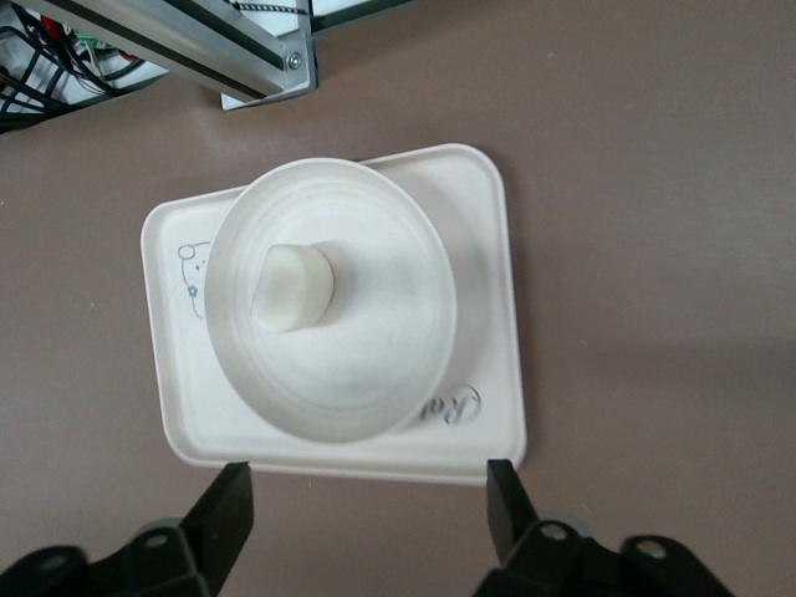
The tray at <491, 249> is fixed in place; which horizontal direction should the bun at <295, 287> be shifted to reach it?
Right

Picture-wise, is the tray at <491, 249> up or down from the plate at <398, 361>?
Up

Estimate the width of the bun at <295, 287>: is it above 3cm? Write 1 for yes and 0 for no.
1

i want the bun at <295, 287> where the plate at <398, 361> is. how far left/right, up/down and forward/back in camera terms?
Right by 6.7cm, down by 5.1cm, forward by 2.3cm

